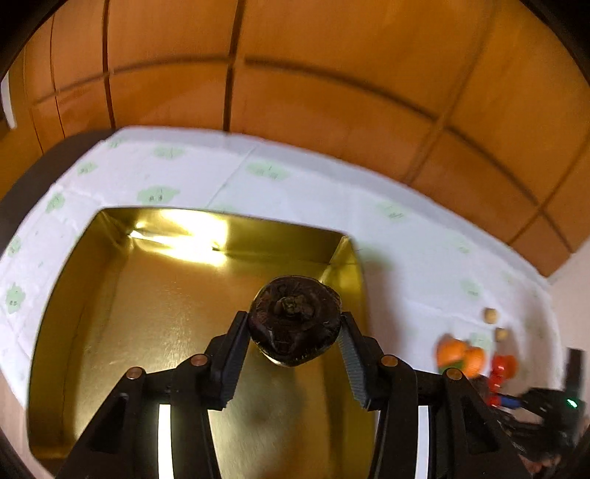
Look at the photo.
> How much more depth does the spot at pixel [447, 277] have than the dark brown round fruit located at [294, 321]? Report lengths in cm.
17.6
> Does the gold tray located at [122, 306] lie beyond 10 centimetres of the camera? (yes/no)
Yes.
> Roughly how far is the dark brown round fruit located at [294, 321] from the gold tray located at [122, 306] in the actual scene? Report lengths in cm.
18.2
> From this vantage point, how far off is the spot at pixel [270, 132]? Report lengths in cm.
38.2
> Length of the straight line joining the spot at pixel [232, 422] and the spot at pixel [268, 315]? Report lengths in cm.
11.6
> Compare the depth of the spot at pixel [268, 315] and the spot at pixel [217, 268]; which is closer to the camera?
spot at pixel [268, 315]
